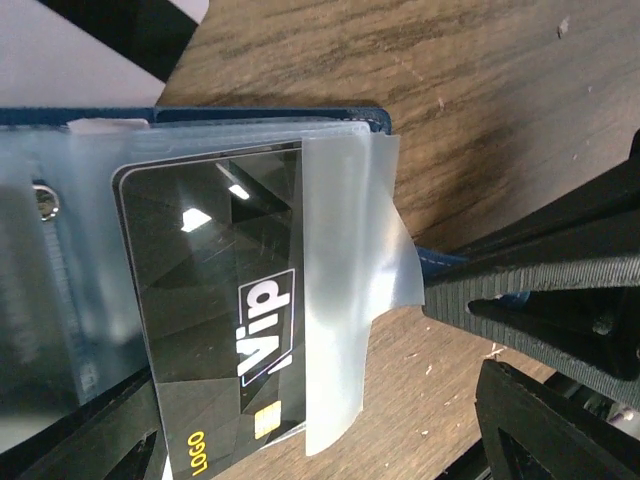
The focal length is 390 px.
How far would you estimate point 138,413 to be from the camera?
0.075 metres

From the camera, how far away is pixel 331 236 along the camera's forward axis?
3.80 inches

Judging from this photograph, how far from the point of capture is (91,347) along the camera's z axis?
8.5cm

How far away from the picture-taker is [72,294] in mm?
79

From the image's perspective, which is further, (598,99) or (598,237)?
(598,99)

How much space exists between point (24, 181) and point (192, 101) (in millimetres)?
33

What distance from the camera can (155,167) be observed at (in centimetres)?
6.5

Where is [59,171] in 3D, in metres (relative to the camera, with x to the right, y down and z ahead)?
(-0.047, -0.013, 0.069)

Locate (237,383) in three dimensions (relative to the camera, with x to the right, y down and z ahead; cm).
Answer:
(-2.1, 3.4, 9.5)

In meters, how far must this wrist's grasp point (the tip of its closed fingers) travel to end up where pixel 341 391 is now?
0.035

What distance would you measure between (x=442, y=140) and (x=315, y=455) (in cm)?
12.5

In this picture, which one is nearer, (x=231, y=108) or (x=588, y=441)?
(x=588, y=441)

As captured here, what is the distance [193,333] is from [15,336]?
34 mm

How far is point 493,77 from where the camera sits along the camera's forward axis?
12.0 centimetres

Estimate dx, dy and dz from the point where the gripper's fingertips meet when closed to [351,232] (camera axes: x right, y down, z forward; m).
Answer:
(0.006, -0.038, 0.006)

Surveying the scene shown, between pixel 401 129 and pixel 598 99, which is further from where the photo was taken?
pixel 598 99

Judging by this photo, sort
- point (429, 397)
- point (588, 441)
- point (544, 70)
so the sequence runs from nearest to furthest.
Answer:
1. point (588, 441)
2. point (544, 70)
3. point (429, 397)

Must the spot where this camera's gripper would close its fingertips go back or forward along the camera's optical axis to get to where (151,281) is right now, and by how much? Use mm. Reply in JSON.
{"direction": "back", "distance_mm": 23}

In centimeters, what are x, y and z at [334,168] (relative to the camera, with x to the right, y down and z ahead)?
(0.2, -1.7, 8.9)

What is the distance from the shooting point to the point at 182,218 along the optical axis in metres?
0.071

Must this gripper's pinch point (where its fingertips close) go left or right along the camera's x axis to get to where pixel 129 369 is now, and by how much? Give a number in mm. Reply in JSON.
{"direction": "left", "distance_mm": 45}

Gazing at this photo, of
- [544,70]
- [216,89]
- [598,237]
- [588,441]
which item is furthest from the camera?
[544,70]

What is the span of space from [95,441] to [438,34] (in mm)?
117

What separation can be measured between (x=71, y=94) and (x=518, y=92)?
0.127 metres

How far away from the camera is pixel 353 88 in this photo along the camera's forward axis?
0.096 metres

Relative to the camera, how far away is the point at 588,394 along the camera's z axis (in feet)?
1.009
